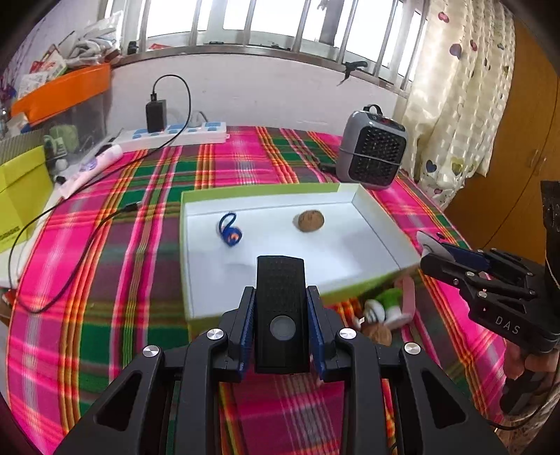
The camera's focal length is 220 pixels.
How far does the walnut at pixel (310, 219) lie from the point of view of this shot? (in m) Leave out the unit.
0.24

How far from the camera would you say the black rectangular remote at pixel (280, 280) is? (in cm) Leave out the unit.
11

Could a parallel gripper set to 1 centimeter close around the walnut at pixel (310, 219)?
No.

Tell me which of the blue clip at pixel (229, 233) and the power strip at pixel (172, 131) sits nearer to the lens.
blue clip

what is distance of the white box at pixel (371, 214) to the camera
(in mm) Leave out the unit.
280

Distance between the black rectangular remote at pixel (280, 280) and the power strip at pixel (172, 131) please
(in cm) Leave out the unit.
40

